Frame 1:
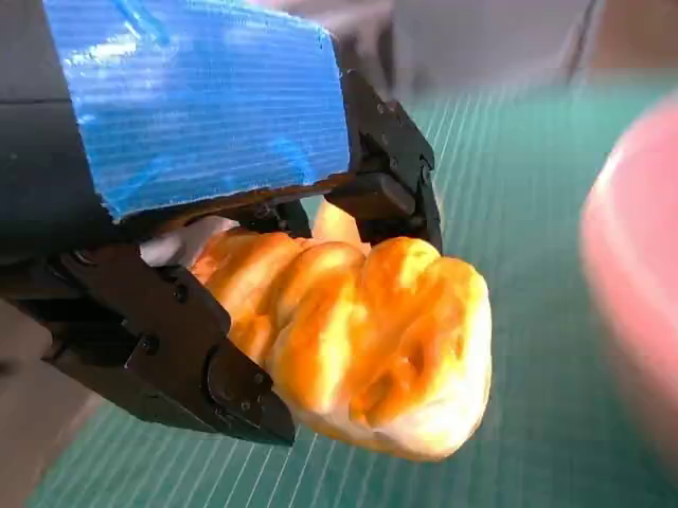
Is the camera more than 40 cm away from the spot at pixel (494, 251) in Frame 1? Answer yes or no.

No.

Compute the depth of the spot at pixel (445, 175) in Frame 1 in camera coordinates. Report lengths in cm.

32.8 cm, roughly.

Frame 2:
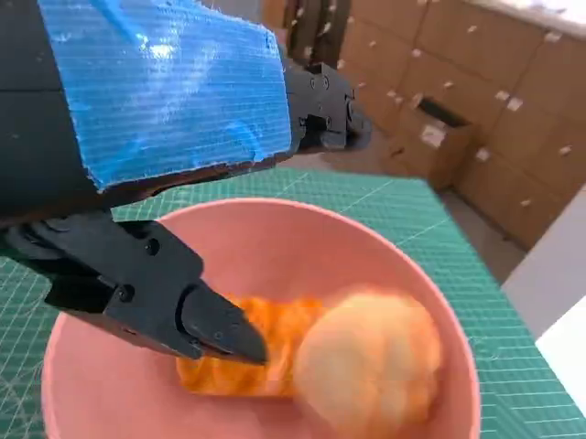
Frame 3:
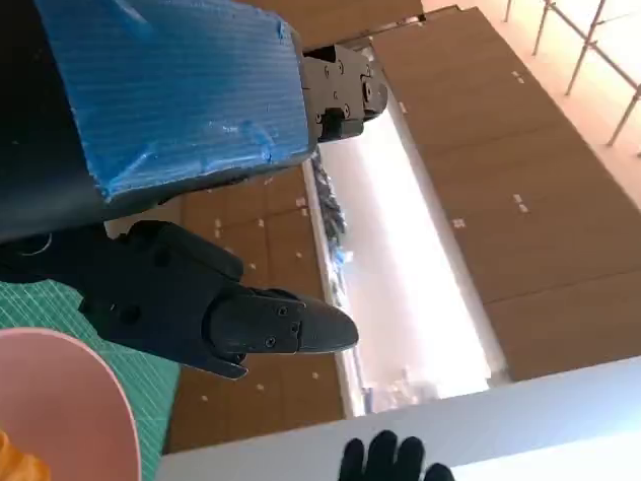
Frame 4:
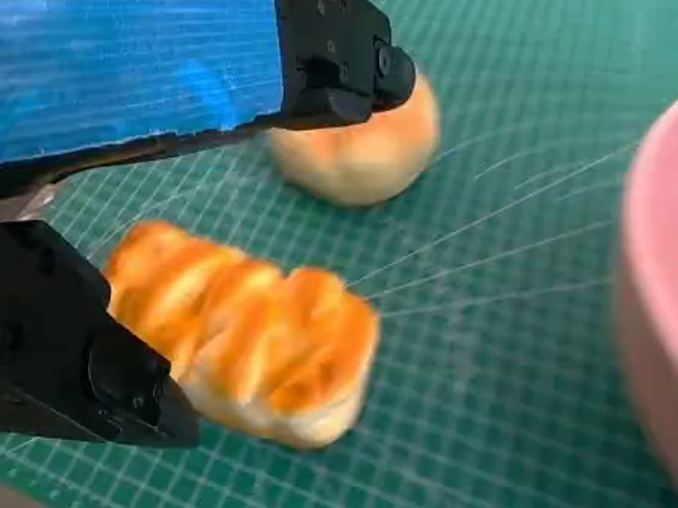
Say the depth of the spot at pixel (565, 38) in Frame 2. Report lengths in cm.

Maybe 134.8 cm.

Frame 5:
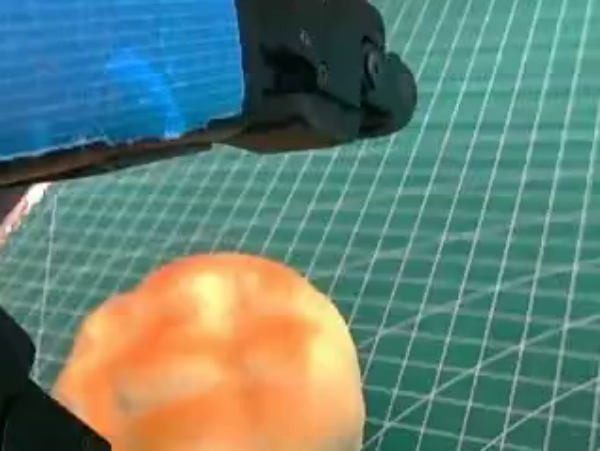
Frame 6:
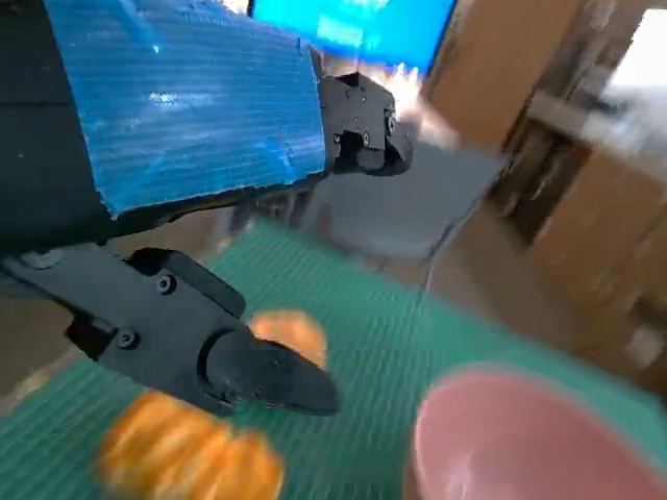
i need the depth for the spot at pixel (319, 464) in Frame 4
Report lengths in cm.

Around 21.5 cm.

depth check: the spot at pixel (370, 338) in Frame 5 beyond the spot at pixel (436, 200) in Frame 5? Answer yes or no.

No.

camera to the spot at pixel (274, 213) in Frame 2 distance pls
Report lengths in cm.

Somewhere near 25.3 cm.

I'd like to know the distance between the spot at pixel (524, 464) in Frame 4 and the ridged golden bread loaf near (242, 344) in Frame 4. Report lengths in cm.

They're about 10.8 cm apart.

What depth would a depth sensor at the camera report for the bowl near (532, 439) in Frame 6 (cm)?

Estimated at 33.3 cm.

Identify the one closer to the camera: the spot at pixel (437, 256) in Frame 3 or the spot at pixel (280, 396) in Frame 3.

The spot at pixel (280, 396) in Frame 3 is closer.

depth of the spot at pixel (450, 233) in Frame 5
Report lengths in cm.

Looks like 23.6 cm.

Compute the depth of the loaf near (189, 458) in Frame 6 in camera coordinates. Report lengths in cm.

The camera is 22.5 cm from the loaf near (189, 458) in Frame 6.

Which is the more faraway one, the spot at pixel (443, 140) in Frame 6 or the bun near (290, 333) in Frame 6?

The spot at pixel (443, 140) in Frame 6 is further away.

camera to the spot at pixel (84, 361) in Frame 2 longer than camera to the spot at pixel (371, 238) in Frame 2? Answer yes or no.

No.

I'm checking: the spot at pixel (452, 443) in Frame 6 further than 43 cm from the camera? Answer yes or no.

No.

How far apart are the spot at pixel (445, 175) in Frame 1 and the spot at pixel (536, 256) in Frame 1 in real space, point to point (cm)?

10.9 cm or so.

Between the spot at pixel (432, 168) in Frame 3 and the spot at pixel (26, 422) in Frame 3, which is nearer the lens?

The spot at pixel (26, 422) in Frame 3 is in front.

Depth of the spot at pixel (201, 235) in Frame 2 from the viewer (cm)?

Its depth is about 23.8 cm.

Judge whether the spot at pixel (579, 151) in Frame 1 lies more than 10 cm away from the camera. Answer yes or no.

Yes.

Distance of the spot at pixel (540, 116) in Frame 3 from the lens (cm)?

Roughly 237.4 cm.

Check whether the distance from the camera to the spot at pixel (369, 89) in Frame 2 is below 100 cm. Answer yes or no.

No.

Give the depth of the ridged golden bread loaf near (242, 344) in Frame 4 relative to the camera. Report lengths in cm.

Its depth is about 19.0 cm.

